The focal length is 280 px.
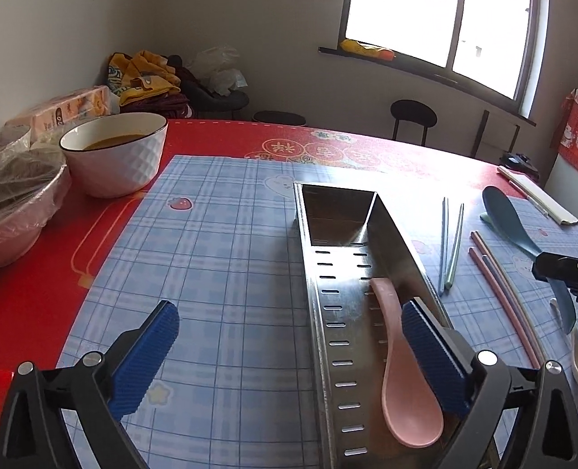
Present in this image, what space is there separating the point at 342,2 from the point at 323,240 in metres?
1.234

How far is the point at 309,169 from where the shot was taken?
15.69 inches

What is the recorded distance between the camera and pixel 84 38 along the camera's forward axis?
0.475 m

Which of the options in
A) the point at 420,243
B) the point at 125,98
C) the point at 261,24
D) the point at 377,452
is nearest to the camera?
the point at 377,452

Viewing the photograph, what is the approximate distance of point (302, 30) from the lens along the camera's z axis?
3.211ft

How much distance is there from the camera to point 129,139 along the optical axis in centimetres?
33.4

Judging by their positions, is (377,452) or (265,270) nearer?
(377,452)

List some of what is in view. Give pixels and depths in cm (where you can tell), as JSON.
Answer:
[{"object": "pink spoon", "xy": [406, 372], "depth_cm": 16.1}, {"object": "tissue pack", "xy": [69, 107], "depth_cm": 39.5}, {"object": "long steel utensil holder", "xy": [326, 282], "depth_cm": 22.8}, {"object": "blue spoon", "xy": [510, 219]}]

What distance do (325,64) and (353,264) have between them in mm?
1155

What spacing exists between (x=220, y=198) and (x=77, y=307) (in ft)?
0.647

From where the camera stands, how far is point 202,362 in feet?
0.521

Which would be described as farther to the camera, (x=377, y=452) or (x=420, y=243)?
(x=420, y=243)

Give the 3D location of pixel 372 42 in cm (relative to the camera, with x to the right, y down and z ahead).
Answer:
(43.5, -98.0, 112.6)

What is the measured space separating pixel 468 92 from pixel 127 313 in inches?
66.71

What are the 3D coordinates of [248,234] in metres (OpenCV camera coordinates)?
(-0.039, 0.000, 0.267)

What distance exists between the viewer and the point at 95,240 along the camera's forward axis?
226 millimetres

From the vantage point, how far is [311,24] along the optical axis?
96.4 centimetres

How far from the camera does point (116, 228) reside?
9.63 inches
